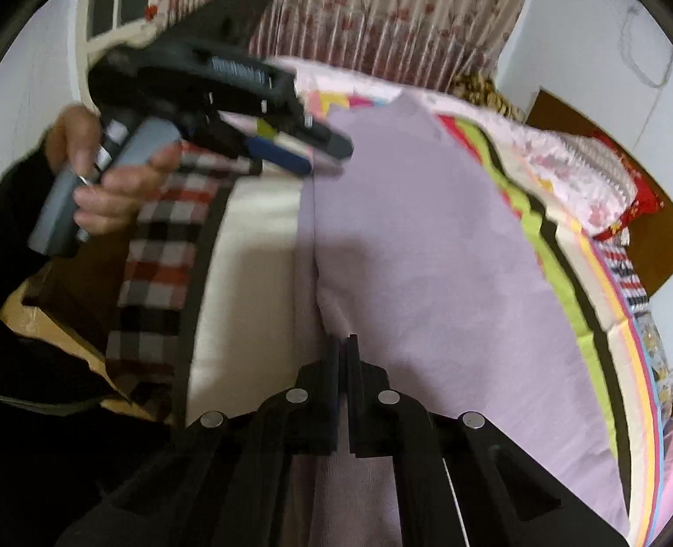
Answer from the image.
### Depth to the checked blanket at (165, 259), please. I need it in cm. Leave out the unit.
35.6

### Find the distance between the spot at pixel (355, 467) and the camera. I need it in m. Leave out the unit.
0.096

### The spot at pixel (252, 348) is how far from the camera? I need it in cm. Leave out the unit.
13.1

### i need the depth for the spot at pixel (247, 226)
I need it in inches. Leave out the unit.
6.9

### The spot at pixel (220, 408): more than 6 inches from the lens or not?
no

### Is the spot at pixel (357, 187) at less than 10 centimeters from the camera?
no

